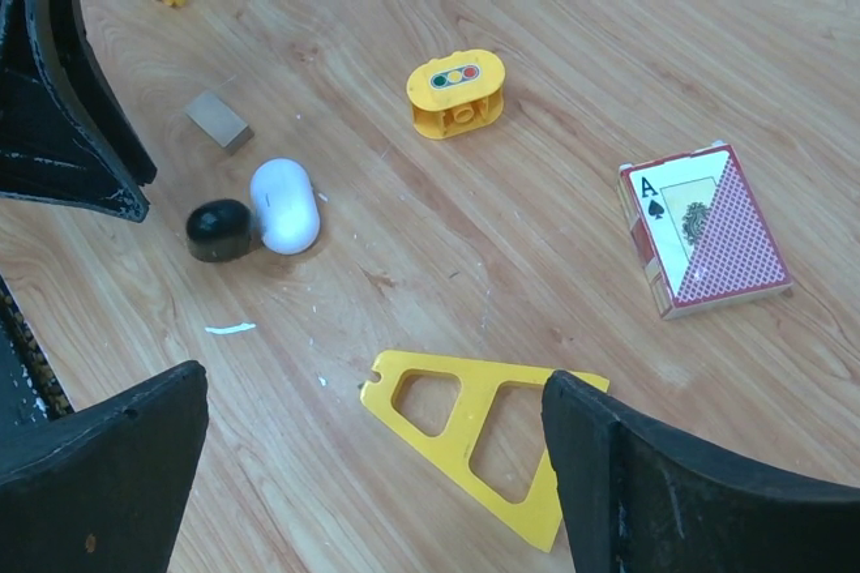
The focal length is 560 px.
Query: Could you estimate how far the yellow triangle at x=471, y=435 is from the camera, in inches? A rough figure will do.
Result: About 12 in.
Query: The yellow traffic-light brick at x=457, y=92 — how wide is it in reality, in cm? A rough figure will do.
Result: About 6 cm.
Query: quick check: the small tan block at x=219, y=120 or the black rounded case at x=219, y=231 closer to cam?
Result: The black rounded case.
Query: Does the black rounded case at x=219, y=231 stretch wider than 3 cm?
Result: Yep.
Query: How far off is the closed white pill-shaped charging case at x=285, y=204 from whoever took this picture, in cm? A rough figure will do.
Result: About 35 cm.
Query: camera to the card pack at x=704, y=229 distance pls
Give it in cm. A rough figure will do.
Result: About 31 cm.
